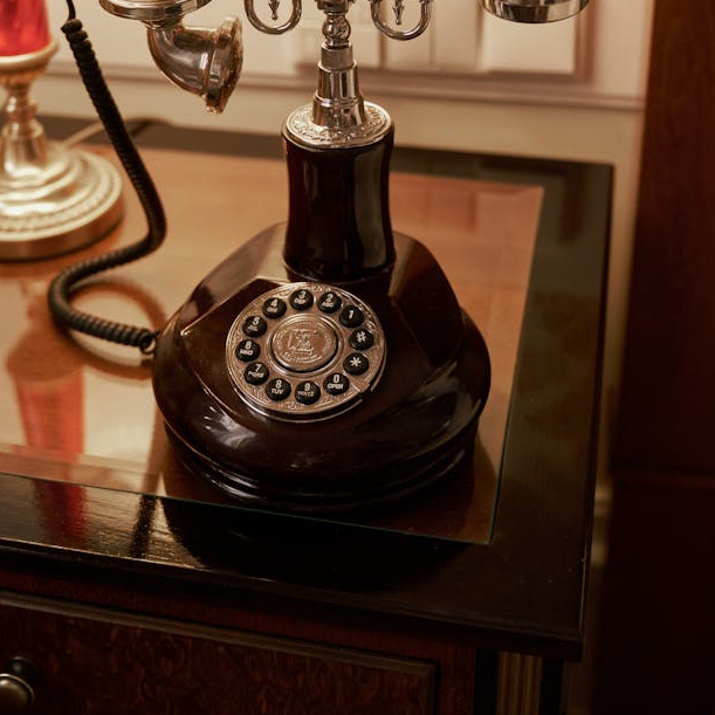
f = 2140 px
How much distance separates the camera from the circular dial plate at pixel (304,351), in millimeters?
1014 mm or so.
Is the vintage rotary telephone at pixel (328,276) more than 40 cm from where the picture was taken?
Yes
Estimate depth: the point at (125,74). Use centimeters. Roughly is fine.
Maybe 147 cm.
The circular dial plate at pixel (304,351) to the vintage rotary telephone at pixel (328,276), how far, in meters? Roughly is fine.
It's about 0.04 m.
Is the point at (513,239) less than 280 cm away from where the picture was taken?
Yes
